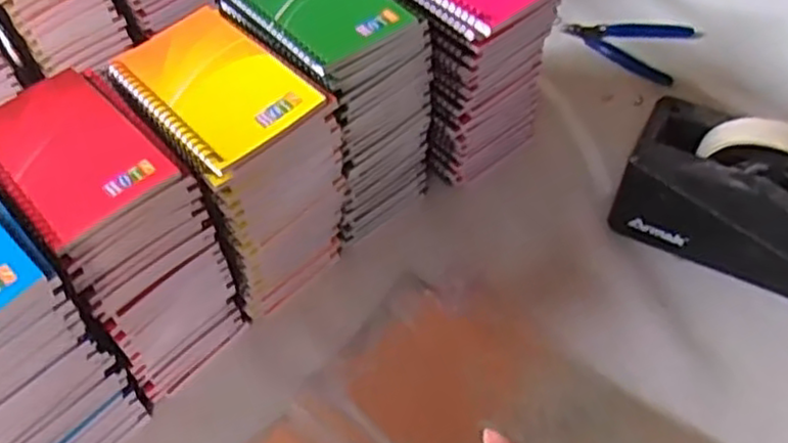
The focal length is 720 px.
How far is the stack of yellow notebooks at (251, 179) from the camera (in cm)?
53.5
